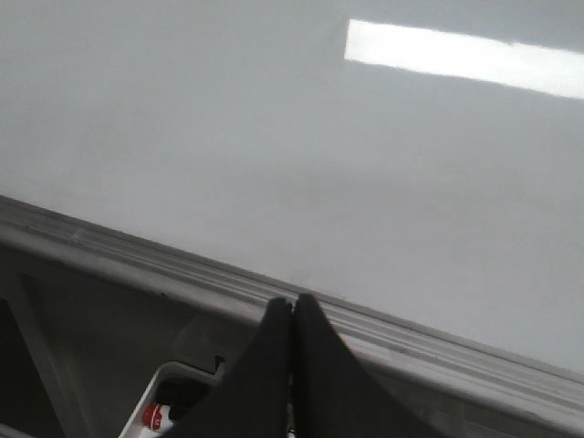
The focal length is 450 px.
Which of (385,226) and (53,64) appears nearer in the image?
(385,226)

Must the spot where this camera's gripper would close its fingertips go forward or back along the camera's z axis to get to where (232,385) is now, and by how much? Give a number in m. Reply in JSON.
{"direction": "back", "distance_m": 0.043}

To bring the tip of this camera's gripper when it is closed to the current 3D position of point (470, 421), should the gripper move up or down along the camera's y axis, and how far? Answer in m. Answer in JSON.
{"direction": "down", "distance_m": 0.048}

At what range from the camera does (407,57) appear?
173 millimetres

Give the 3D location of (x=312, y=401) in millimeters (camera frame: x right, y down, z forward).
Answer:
(3, 30, 70)

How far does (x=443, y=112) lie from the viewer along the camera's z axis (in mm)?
170

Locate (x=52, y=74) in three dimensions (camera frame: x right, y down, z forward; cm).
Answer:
(-10.9, -6.0, 20.1)

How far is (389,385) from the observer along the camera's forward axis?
17.1 centimetres

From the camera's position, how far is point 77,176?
19.5cm

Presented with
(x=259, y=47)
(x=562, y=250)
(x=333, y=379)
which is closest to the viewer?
(x=333, y=379)

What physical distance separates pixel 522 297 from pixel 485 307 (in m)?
0.013

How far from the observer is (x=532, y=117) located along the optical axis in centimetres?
16.4

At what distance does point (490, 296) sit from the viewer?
0.164 meters

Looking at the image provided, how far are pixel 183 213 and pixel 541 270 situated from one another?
13.8 centimetres

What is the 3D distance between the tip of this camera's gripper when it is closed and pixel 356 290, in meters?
0.060

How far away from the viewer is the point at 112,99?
0.195m

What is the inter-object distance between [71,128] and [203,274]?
0.089m

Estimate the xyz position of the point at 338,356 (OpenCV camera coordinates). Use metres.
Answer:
(0.008, 0.027, 0.083)

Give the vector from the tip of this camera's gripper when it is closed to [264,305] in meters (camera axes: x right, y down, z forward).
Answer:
(-0.013, 0.006, 0.058)

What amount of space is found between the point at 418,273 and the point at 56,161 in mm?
161

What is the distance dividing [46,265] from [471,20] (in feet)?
0.650

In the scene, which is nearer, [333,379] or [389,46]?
[333,379]

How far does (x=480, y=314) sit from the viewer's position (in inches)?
6.47

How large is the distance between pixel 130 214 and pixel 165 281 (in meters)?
0.033

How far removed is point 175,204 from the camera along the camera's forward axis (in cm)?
18.6

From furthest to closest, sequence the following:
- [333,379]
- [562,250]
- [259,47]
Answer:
[259,47]
[562,250]
[333,379]
